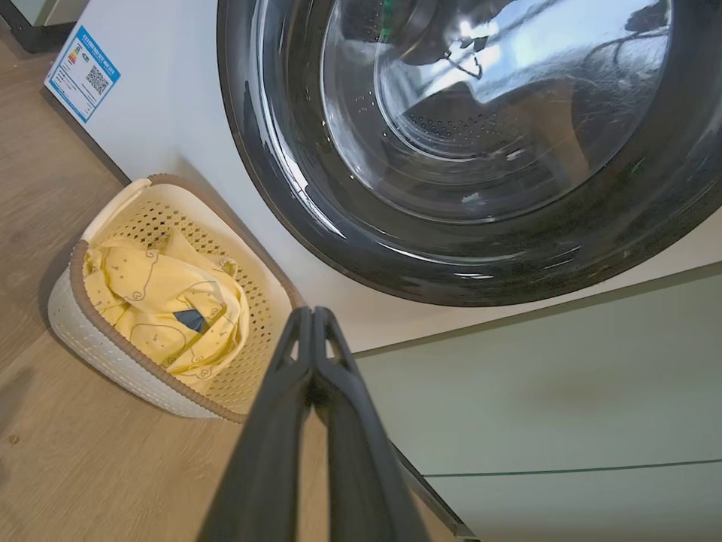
What's the z-distance of the spot at <462, 140> from the camera? Reply in plain English.

Estimated at 41.6 cm.

The spot at <194, 150> closer than the spot at <623, 229>? Answer yes or no.

No

Depth of the spot at <204, 239> from the viewer? Reply in plain English.

Roughly 49.9 cm from the viewpoint.

Which is nearer to the camera, would you say: the spot at <451, 157> or the spot at <221, 27>? Reply in plain English.

Looks like the spot at <221, 27>.

Report the depth value at the spot at <487, 390>. Reply in plain English.

Maybe 63.0 cm.

What's the 3D distance the spot at <623, 229> to the spot at <204, 239>? Reply in plain English.

It's about 49.1 cm.

How far apart, point to point, are the spot at <487, 390> and the spot at <221, 27>? Reply in plain English.

They're about 62.3 cm apart.

